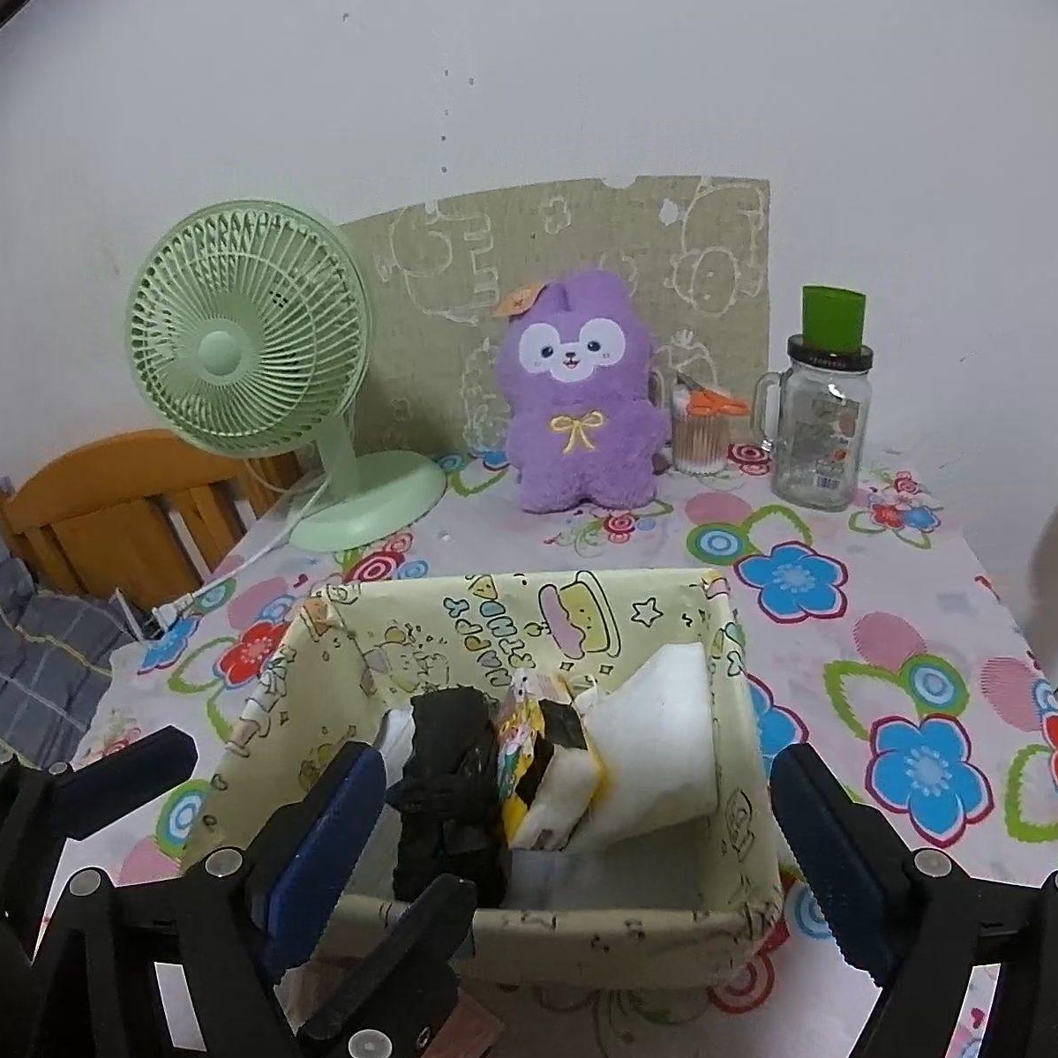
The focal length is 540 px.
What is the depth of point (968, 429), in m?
0.487
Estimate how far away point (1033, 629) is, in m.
0.651
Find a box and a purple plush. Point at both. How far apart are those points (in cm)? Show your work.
Box: pixel (362, 649), depth ≈ 26.7 cm
Purple plush: pixel (588, 430), depth ≈ 42.7 cm
Difference across the image ≈ 20.4 cm
Depth difference = 42.7 - 26.7 = 16.0 cm
Total distance = sqrt(difference across the image^2 + depth difference^2) = sqrt(20.4^2 + 16.0^2) = 25.9 cm
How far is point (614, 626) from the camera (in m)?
0.245
